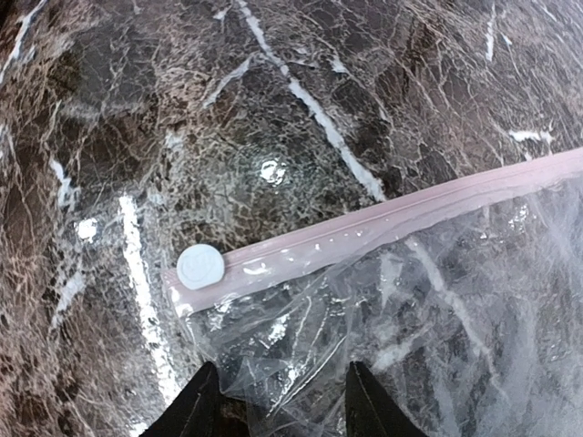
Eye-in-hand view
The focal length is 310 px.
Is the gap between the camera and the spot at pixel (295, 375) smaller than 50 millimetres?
no
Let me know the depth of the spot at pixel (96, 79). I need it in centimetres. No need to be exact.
13 centimetres
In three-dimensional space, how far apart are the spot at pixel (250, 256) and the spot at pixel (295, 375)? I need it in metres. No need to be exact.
0.04 metres
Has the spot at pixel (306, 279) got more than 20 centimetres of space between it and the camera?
no
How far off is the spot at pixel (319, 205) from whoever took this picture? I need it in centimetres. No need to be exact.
11 centimetres
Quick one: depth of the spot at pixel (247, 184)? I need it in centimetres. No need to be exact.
12 centimetres
